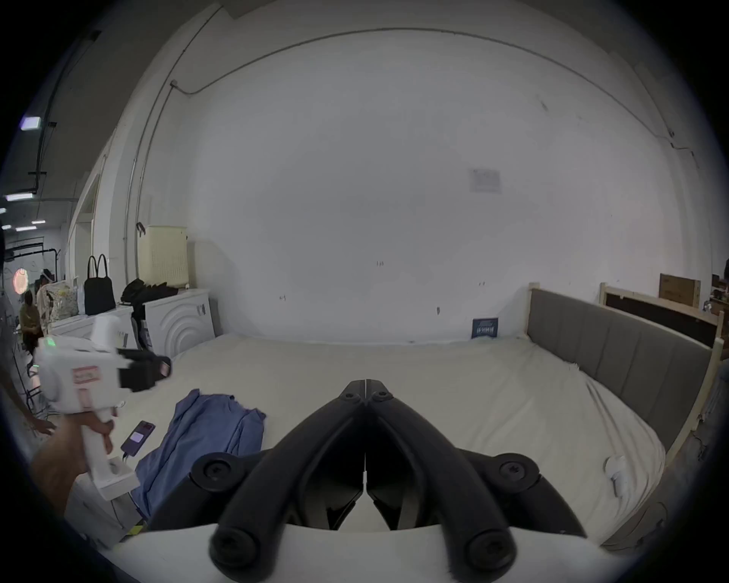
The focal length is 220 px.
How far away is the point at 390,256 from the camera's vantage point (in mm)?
1226

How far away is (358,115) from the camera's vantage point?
3.658ft

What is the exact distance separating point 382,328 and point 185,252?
158.0 centimetres

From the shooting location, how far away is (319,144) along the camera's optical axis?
118.4 cm

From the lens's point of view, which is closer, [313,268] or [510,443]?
[510,443]

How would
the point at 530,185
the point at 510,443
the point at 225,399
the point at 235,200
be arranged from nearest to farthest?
the point at 510,443, the point at 225,399, the point at 530,185, the point at 235,200

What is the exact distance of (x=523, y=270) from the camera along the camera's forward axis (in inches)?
43.54

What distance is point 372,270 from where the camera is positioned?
1252 mm

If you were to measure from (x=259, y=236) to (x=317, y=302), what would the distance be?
611 millimetres

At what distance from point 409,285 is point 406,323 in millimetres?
228

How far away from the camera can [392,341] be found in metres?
1.298

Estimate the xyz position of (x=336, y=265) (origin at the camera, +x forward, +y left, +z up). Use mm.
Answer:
(1279, 170, 159)

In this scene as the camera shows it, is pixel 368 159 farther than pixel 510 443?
Yes

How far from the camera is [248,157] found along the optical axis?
1261 millimetres

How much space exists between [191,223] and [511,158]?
2.499m

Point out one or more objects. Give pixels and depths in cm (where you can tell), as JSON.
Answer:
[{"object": "blue shirt", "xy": [205, 428], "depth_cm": 46.0}, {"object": "cream bed", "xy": [433, 377], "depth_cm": 79.8}, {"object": "phone", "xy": [137, 430]}]

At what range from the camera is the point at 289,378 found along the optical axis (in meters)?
0.822

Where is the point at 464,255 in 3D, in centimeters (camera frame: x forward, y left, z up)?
(116.2, -58.5, 21.2)
